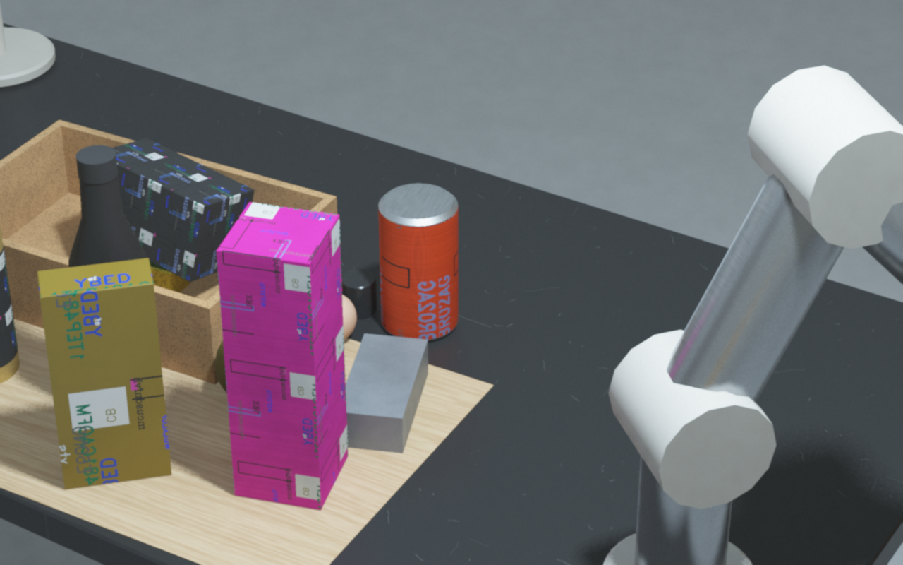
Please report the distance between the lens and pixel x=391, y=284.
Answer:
1.76 metres
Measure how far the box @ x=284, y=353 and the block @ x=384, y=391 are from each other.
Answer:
0.16 metres
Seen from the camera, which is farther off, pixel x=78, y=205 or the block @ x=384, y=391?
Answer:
pixel x=78, y=205
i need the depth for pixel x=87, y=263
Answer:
1.62 metres
